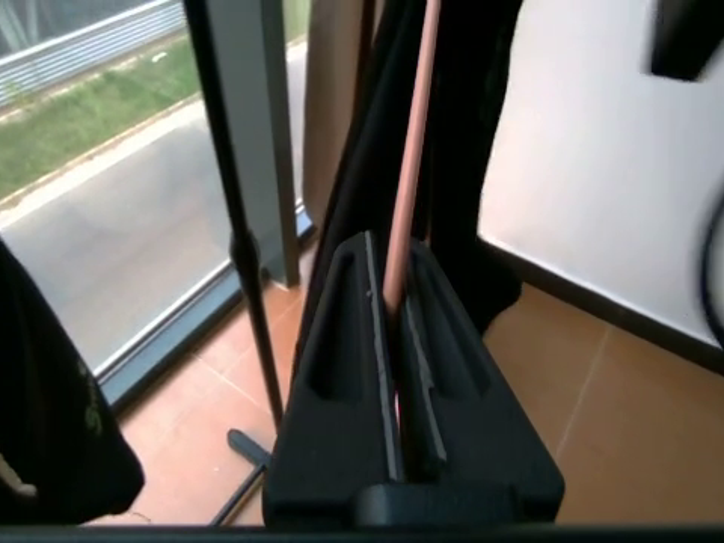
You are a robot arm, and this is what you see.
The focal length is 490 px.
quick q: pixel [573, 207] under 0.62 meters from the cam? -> No.
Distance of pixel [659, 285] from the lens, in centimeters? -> Looks like 135.7 centimeters.
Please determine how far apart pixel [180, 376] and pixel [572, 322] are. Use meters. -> It's about 1.205 meters.
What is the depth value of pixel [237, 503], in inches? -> 44.3 inches from the camera.
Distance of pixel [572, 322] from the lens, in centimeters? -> I'd say 154.9 centimeters.
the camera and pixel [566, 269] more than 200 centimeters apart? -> No.
